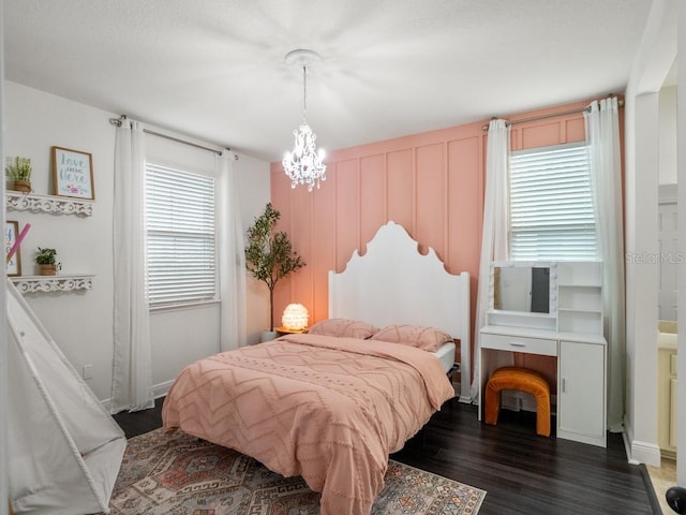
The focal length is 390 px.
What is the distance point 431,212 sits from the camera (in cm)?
414

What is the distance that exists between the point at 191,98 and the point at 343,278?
2.42 m

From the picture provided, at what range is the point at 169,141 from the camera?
412cm

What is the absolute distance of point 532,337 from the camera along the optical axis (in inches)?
124

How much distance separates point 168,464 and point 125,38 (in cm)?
280

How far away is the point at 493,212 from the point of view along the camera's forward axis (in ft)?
12.0

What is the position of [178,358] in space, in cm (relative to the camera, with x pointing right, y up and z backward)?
(-177, -109, -417)

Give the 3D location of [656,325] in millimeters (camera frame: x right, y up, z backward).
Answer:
(2086, -453, -2574)

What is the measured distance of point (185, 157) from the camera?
4.28m

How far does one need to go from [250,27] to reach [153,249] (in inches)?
99.7

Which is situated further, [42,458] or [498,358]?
[498,358]

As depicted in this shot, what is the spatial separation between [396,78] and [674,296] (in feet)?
8.93

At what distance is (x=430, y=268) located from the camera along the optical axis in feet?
13.2

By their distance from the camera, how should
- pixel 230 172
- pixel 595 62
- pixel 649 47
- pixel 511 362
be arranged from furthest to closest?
pixel 230 172 > pixel 511 362 > pixel 595 62 > pixel 649 47

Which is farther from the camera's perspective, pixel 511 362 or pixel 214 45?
pixel 511 362

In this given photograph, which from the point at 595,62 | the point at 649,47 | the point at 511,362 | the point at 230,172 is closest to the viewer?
the point at 649,47

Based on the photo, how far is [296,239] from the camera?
5.12 m

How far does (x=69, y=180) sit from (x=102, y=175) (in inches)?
11.7

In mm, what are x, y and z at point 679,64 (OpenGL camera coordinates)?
(936, 536, -1078)

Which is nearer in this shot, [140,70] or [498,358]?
[140,70]

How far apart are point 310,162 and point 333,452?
76.7 inches

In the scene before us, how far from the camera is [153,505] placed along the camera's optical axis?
2219 mm

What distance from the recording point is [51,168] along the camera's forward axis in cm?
320
